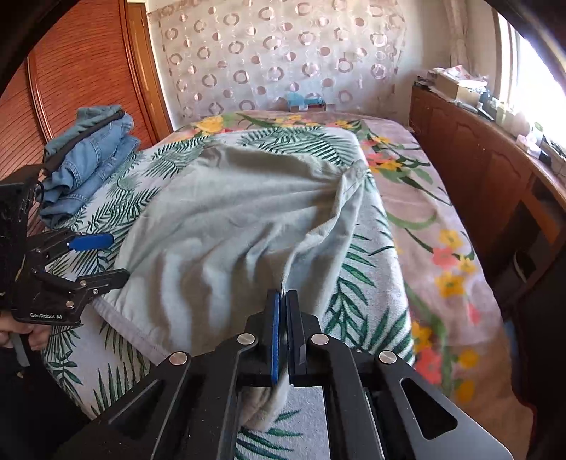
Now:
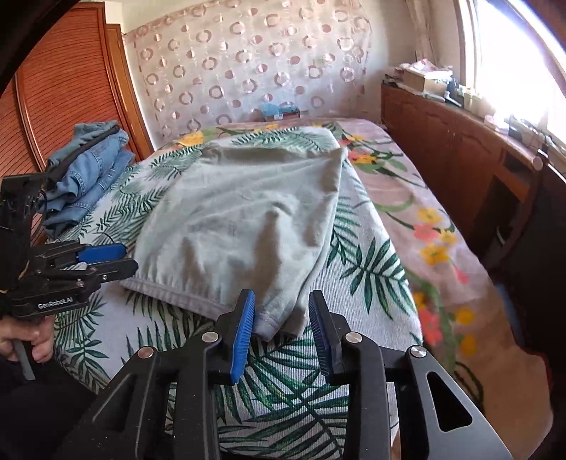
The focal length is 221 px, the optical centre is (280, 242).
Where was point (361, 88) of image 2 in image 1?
[391, 87]
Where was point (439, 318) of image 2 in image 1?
[442, 359]
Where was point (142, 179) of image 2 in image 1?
[140, 172]
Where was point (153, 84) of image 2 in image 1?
[176, 64]
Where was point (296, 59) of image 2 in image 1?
[326, 50]
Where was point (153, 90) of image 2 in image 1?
[176, 70]
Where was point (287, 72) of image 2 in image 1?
[315, 63]
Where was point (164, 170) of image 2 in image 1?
[163, 164]
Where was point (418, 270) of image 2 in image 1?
[430, 303]
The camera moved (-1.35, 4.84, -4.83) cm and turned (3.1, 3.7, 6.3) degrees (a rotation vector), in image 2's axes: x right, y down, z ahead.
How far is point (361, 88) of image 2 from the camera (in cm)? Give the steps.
In image 1: (391, 87)
Lens distortion: too large to triangulate
Depth by eye ≈ 161.3 cm
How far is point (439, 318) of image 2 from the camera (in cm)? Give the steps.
In image 1: (442, 359)
Lens distortion: too large to triangulate
Depth by eye ≈ 36.5 cm
